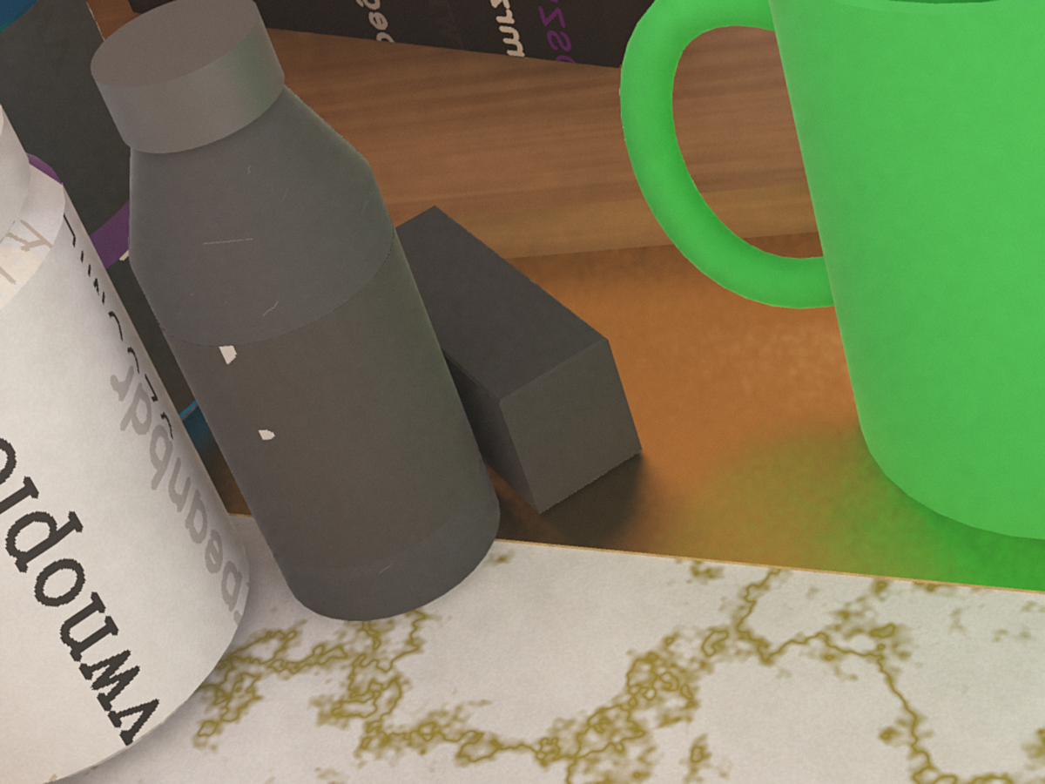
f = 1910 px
Pixel 632,185 and the block at 520,365 differ in depth, and the closer of them is the block at 520,365.
Pixel 135,448 and pixel 923,69 differ in depth, and the closer of them is pixel 923,69.
Pixel 447,588 and pixel 180,379 differ in depth, and the closer of them is pixel 447,588.
The depth of pixel 159,640 is 14.1 inches.
In this image, the depth of the bottle at 293,316 is roughly 13.1 inches.
distance from the block at 520,365 to the bottle at 293,316 is roughly 2.3 inches
The distance from the camera to pixel 139,604 is 13.9 inches.
A straight line from pixel 135,448 to pixel 139,604 would be 1.2 inches long.
